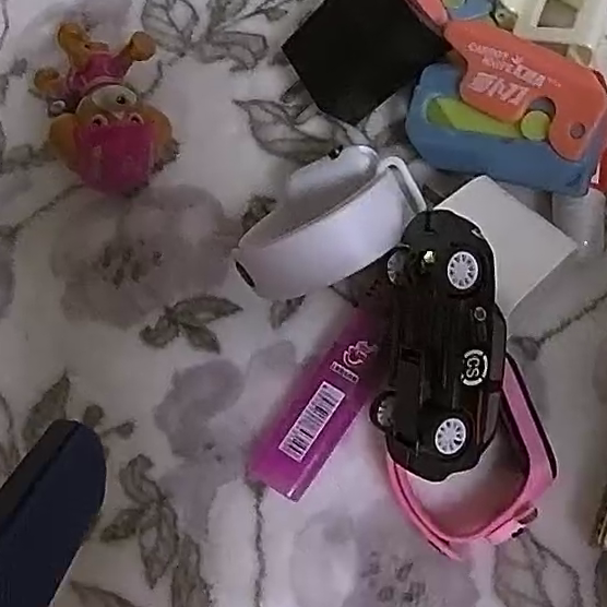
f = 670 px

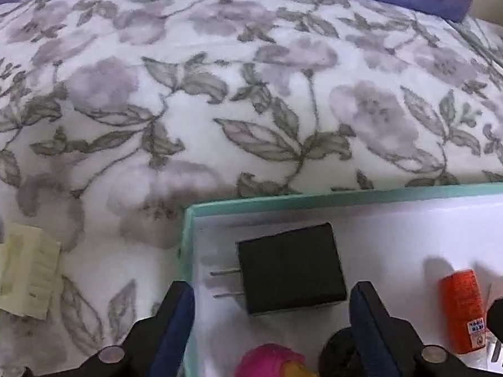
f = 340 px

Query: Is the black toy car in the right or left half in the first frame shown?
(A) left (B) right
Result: B
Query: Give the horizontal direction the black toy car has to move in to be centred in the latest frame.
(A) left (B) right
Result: A
